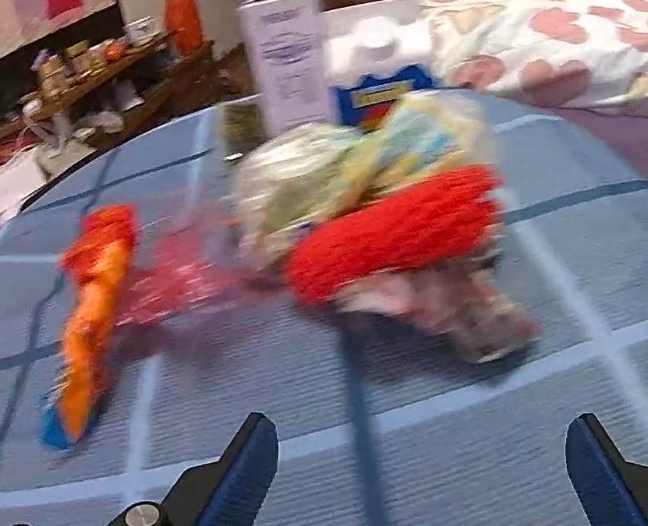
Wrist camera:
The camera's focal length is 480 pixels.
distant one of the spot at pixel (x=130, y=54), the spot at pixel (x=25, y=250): the spot at pixel (x=130, y=54)
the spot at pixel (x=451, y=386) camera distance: 183 mm
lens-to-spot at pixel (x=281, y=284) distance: 248 mm
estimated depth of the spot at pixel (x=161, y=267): 235 mm
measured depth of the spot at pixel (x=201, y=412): 207 mm
